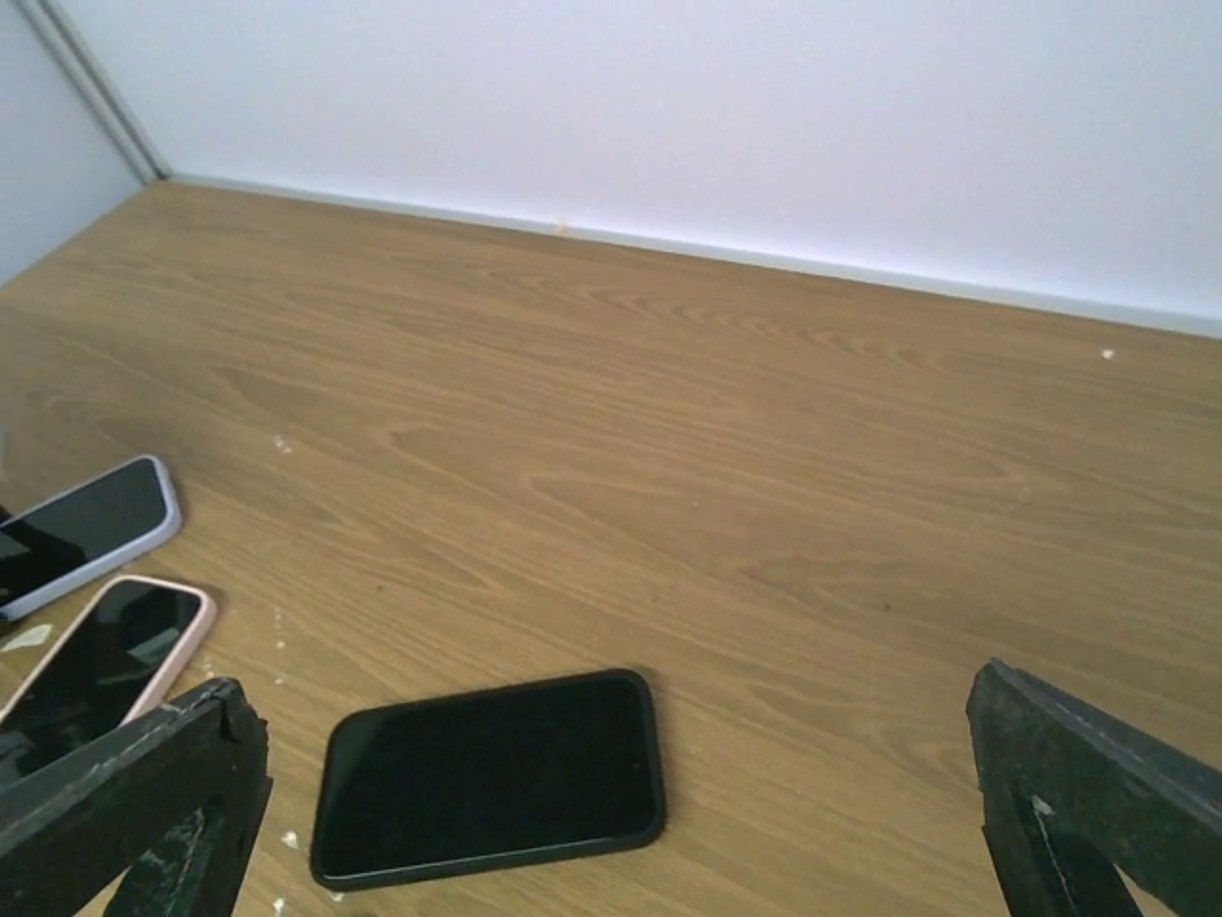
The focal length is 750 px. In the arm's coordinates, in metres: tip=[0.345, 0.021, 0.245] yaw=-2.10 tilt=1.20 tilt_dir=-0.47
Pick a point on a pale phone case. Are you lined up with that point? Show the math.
Pale phone case: at (205, 619)
Spot straight below the gripper: below the image
Offset right in the image ≈ -0.264 m
Offset up in the image ≈ 0.168 m
Image right, in the arm's axes = (cos(yaw), sin(yaw)) = (cos(-2.10), sin(-2.10)) = (-0.505, -0.863)
Image up, in the arm's axes = (-sin(yaw), cos(yaw)) = (0.863, -0.505)
Move = offset right · image right + offset up · image up = -0.264 · (-0.505, -0.863) + 0.168 · (0.863, -0.505) = (0.278, 0.143) m
Target = tip + move = (0.345, 0.021) + (0.278, 0.143) = (0.623, 0.164) m
Length of the move = √(0.278² + 0.143²) = 0.313 m
Lined up (within 0.02 m)? 0.313 ≥ 0.02, so no
